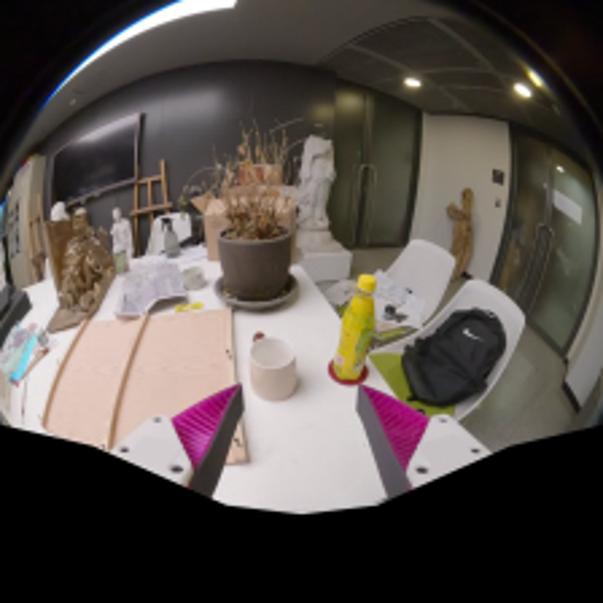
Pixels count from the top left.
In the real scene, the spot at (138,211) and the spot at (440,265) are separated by 2.8 m, point to point.
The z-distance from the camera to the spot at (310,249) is 2.4 m.
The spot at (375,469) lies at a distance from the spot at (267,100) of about 3.1 m.
